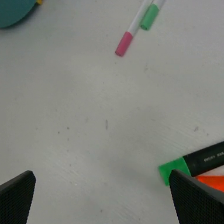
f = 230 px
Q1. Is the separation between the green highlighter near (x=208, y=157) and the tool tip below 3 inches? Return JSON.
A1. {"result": false}

